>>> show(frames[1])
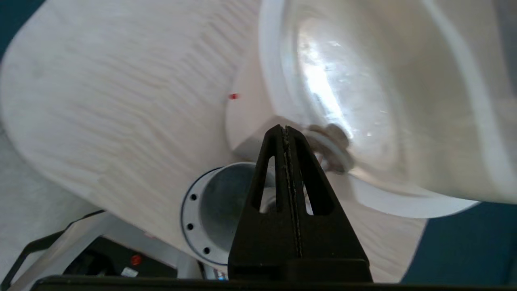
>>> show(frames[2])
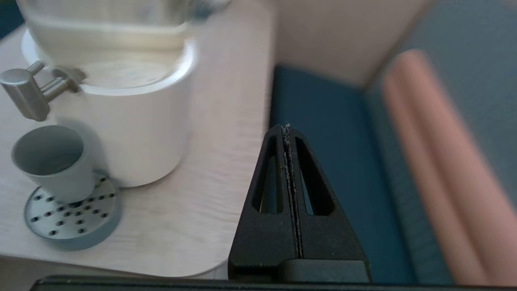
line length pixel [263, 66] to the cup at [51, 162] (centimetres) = 62.9
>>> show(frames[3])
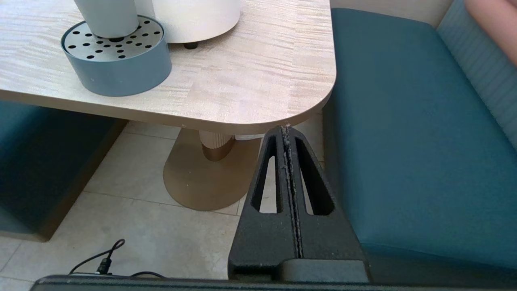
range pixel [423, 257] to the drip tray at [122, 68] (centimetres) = 66.8
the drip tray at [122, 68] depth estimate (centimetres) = 30.9
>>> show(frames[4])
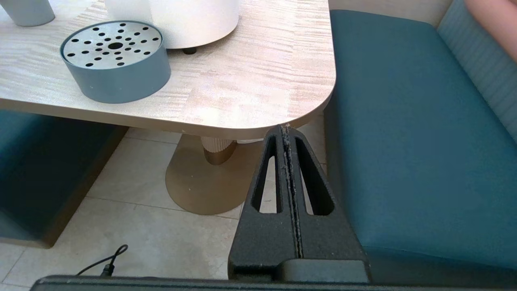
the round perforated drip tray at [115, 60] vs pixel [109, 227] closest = round perforated drip tray at [115, 60]
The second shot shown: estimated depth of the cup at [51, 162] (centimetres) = 37.2
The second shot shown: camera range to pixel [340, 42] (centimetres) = 132.5
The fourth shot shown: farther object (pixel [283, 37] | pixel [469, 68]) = pixel [469, 68]
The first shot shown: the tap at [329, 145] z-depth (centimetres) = 14.0
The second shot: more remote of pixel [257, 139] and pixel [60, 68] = pixel [257, 139]
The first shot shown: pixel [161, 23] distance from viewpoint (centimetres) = 38.3
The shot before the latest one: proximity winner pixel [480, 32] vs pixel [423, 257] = pixel [423, 257]
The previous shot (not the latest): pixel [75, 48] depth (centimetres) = 31.3
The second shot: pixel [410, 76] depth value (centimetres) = 107.3
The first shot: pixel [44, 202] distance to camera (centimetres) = 97.8
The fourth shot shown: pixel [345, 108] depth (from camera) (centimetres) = 83.9
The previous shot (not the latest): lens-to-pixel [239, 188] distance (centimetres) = 110.4
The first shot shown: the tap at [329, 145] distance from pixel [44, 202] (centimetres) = 120.1
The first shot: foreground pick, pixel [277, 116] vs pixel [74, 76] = pixel [277, 116]
